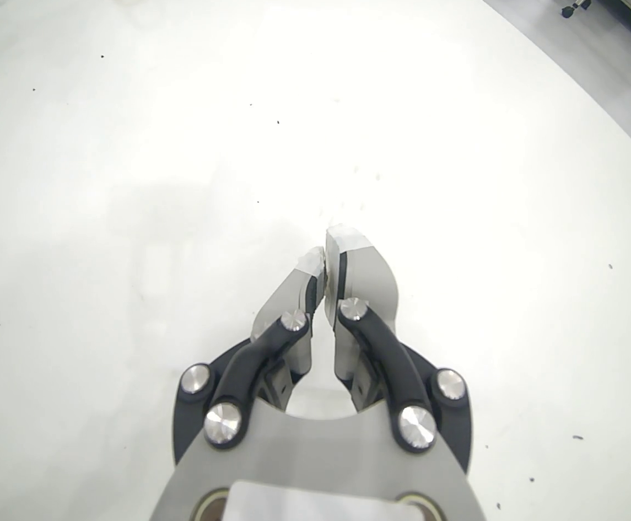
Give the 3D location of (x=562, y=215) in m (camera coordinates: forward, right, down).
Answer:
(0.196, 0.192, -0.034)

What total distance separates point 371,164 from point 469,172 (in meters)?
0.076

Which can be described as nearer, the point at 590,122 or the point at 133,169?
the point at 133,169

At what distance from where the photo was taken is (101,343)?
0.149 m

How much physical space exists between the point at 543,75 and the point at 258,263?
317mm

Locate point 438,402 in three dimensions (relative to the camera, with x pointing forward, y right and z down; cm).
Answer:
(6.8, 3.1, 3.5)

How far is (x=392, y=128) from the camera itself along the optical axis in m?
0.196

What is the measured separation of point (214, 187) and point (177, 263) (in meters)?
0.056

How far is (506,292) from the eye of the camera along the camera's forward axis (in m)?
0.179

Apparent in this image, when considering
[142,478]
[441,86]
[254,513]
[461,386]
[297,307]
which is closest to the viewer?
[254,513]

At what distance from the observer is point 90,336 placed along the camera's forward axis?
0.491ft

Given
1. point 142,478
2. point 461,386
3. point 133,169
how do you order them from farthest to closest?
point 133,169, point 142,478, point 461,386

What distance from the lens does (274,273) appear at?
6.56 inches

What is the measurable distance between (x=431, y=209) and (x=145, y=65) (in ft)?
0.828

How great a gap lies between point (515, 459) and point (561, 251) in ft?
0.475

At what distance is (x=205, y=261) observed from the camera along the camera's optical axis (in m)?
0.165

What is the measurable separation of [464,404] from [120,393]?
0.172 m

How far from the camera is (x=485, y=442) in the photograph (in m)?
0.159

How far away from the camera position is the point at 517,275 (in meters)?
0.182

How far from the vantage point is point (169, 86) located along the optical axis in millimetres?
190

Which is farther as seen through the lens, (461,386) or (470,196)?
(470,196)

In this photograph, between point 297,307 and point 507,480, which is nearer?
point 297,307

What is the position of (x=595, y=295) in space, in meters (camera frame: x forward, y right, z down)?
(0.185, 0.206, 0.027)
